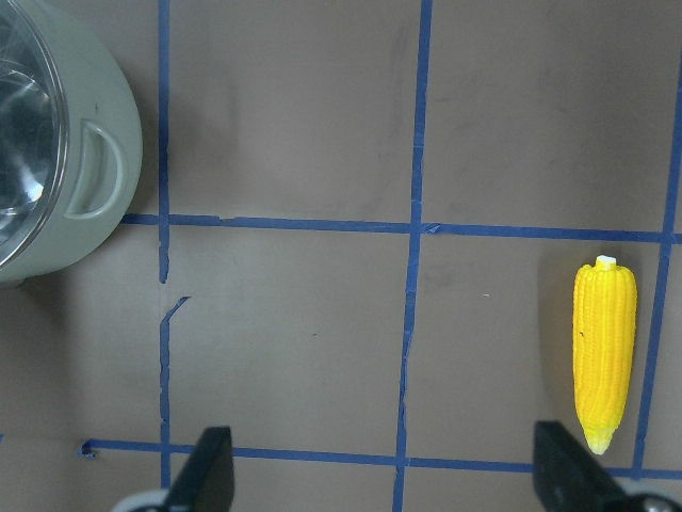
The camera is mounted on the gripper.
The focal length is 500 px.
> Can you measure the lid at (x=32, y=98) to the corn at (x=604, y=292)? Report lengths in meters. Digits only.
0.518
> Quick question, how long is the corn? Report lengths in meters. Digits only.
0.187
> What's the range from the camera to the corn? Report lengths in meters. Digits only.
0.427
